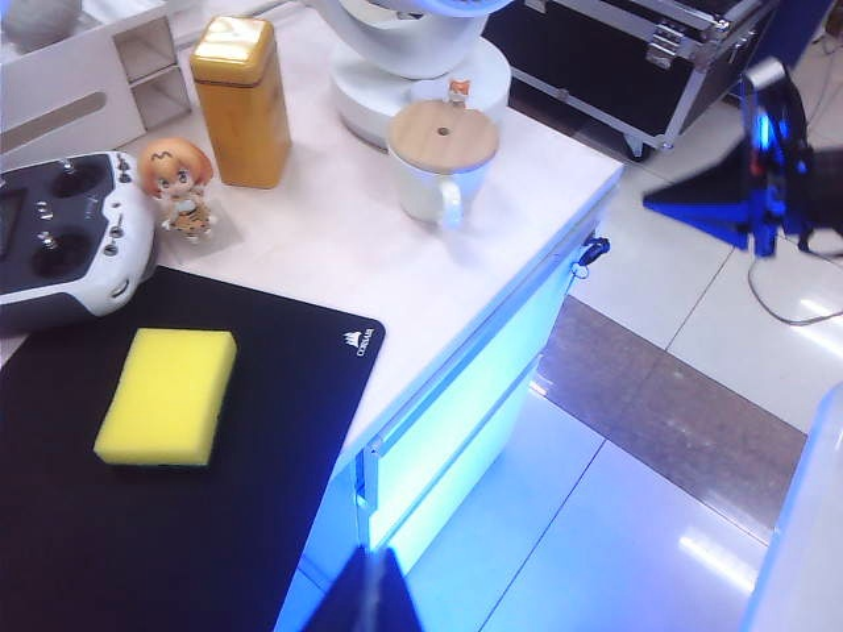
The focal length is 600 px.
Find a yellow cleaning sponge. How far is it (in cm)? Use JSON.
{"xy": [160, 421], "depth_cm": 40.8}
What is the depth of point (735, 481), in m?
1.254
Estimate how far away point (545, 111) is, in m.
2.025
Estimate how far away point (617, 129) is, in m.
1.991
